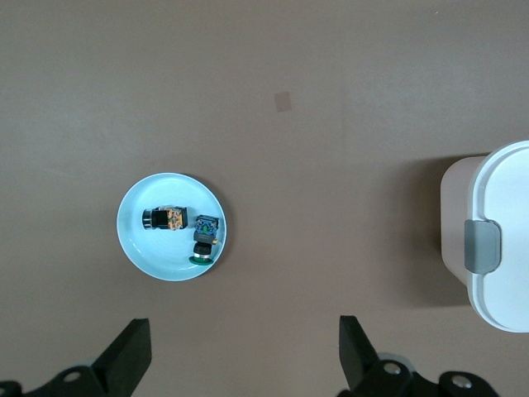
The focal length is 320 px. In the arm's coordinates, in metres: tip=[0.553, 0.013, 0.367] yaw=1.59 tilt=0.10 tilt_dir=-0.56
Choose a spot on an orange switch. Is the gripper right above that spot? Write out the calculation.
Orange switch: at (163, 218)
Spot straight below the gripper: (273, 201)
Gap right in the picture ≈ -0.175 m
Gap up in the picture ≈ -0.021 m
Picture right, in the arm's axes = (cos(yaw), sin(yaw)) = (cos(1.59), sin(1.59)) = (-0.019, 1.000)
Picture up, in the arm's axes = (-sin(yaw), cos(yaw)) = (-1.000, -0.019)
Move = gap right * picture right + gap up * picture up = -0.175 * (-0.019, 1.000) + (-0.021) * (-1.000, -0.019) = (0.024, -0.175) m
Goal = tip + move = (0.553, 0.013) + (0.024, -0.175) = (0.577, -0.162) m
Length of the move = sqrt(0.024^2 + (-0.175)^2) = 0.177 m
Lined up (within 0.02 m)? 0.177 >= 0.02, so no
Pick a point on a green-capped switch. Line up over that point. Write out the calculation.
Green-capped switch: at (204, 240)
Spot straight below the gripper: (273, 201)
Gap right in the picture ≈ -0.111 m
Gap up in the picture ≈ -0.058 m
Picture right, in the arm's axes = (cos(yaw), sin(yaw)) = (cos(1.59), sin(1.59)) = (-0.019, 1.000)
Picture up, in the arm's axes = (-sin(yaw), cos(yaw)) = (-1.000, -0.019)
Move = gap right * picture right + gap up * picture up = -0.111 * (-0.019, 1.000) + (-0.058) * (-1.000, -0.019) = (0.060, -0.110) m
Goal = tip + move = (0.553, 0.013) + (0.060, -0.110) = (0.613, -0.097) m
Length of the move = sqrt(0.060^2 + (-0.110)^2) = 0.125 m
Lined up before moving (within 0.02 m)? 0.125 >= 0.02, so no
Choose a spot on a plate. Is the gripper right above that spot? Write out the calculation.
Plate: at (158, 255)
Spot straight below the gripper: (273, 201)
Gap right in the picture ≈ -0.200 m
Gap up in the picture ≈ -0.092 m
Picture right, in the arm's axes = (cos(yaw), sin(yaw)) = (cos(1.59), sin(1.59)) = (-0.019, 1.000)
Picture up, in the arm's axes = (-sin(yaw), cos(yaw)) = (-1.000, -0.019)
Move = gap right * picture right + gap up * picture up = -0.200 * (-0.019, 1.000) + (-0.092) * (-1.000, -0.019) = (0.096, -0.198) m
Goal = tip + move = (0.553, 0.013) + (0.096, -0.198) = (0.649, -0.185) m
Length of the move = sqrt(0.096^2 + (-0.198)^2) = 0.220 m
Lined up (within 0.02 m)? 0.220 >= 0.02, so no
